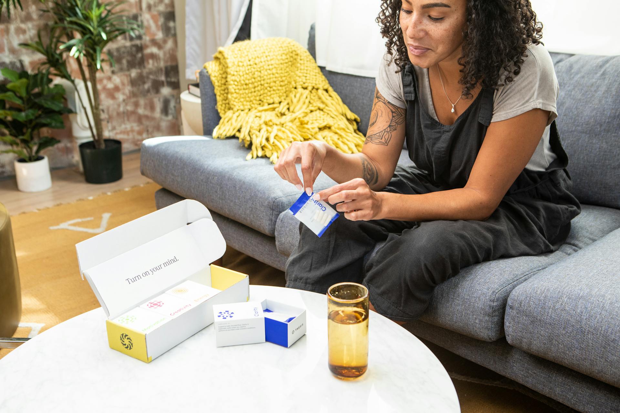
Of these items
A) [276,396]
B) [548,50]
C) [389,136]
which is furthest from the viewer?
[548,50]

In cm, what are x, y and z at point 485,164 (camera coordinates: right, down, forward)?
(38, -9, 128)

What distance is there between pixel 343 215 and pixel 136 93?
99.5 inches

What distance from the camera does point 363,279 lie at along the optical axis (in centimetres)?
132

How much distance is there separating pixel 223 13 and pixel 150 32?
0.62m

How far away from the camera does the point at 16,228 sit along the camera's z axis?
2.46 metres

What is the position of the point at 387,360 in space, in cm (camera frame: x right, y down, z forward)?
(12, 24, 90)

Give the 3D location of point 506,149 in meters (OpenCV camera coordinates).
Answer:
(0.42, -0.12, 1.26)

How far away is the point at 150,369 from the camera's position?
0.88 metres

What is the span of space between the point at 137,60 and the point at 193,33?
38 cm

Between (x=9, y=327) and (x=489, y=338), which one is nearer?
(x=489, y=338)

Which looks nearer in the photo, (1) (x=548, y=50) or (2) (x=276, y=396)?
(2) (x=276, y=396)

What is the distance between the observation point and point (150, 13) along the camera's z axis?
345 cm

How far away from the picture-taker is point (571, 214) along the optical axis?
142 centimetres

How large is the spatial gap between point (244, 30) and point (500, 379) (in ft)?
7.47

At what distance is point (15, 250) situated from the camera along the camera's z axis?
171 cm

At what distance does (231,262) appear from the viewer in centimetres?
214

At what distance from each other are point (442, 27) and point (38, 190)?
2376mm

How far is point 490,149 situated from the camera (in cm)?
127

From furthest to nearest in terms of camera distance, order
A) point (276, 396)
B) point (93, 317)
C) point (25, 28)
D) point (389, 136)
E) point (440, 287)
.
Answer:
1. point (25, 28)
2. point (389, 136)
3. point (440, 287)
4. point (93, 317)
5. point (276, 396)

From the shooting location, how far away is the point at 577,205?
4.82ft

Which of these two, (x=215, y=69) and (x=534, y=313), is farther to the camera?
(x=215, y=69)

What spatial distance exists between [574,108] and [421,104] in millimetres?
483
